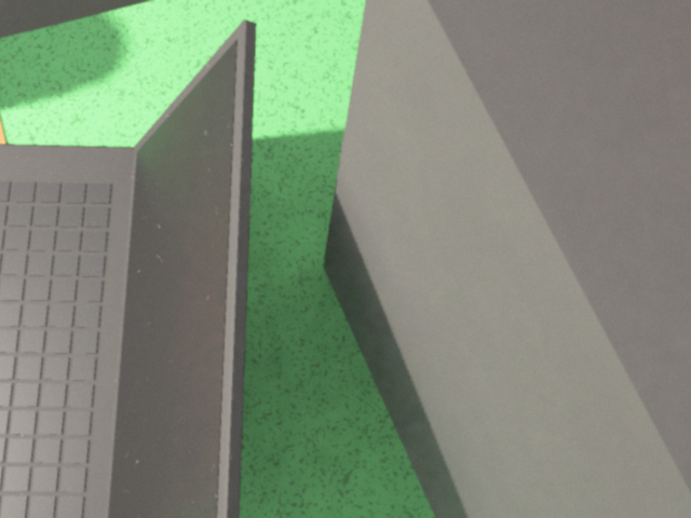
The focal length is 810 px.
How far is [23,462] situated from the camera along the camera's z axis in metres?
0.547

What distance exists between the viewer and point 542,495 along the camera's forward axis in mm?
317

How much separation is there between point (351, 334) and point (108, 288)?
182mm

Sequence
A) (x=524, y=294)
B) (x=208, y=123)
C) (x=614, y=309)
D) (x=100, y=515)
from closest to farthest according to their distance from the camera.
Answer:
(x=614, y=309) < (x=524, y=294) < (x=208, y=123) < (x=100, y=515)

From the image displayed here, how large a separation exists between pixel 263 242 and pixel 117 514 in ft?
0.727

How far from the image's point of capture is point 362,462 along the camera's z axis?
57.8cm

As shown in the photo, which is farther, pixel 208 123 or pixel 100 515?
pixel 100 515

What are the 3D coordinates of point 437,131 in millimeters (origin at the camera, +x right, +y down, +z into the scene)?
(31, -42, 271)

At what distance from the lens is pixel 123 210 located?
0.604 metres

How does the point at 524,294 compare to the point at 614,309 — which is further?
the point at 524,294

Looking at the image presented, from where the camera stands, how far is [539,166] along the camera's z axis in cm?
22.4

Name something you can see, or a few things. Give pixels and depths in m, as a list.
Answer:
- laptop [56,317]: 0.577 m

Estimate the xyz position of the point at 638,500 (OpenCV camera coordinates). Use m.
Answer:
(0.083, 0.068, 0.233)

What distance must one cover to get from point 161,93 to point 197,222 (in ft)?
0.718

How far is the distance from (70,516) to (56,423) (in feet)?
0.208

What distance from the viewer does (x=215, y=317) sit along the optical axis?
16.75 inches

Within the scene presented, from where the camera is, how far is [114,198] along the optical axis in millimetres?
607

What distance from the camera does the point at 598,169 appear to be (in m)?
0.225
